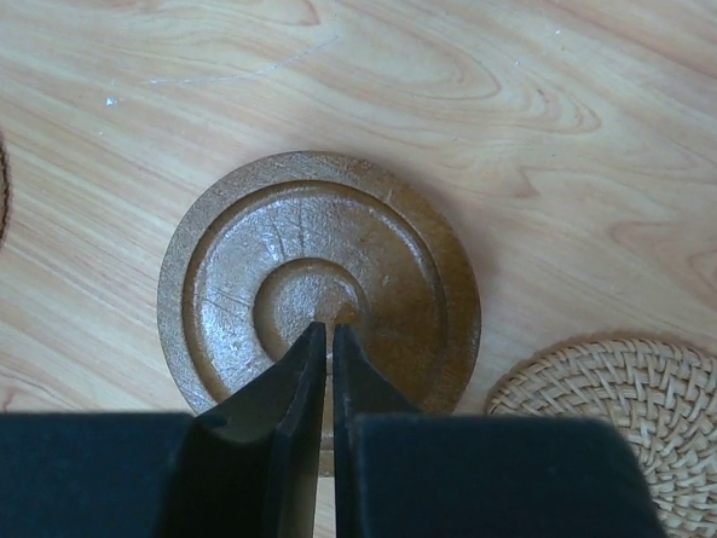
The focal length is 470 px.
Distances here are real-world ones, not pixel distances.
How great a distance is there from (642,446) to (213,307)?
0.147 metres

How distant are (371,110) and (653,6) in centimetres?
8.6

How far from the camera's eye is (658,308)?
5.78 inches

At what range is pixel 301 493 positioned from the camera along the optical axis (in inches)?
2.61

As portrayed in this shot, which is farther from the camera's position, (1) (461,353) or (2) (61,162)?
(2) (61,162)

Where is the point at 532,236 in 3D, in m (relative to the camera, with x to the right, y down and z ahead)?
(0.055, -0.010, 0.150)

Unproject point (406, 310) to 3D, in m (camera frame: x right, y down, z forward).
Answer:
(0.015, 0.013, 0.150)

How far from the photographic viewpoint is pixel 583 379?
0.486 feet

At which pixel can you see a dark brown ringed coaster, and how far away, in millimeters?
(317,289), 155 millimeters

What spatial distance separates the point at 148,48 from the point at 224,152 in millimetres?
46

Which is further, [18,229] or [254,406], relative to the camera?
[18,229]

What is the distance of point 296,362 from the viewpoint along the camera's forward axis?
0.107m

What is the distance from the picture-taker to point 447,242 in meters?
0.146

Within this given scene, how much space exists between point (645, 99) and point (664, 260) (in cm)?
4.9

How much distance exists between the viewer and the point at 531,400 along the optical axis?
15.1 centimetres

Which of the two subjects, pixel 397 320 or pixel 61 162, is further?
pixel 61 162

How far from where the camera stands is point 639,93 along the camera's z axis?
14.1 centimetres

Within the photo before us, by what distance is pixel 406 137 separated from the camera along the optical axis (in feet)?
0.501
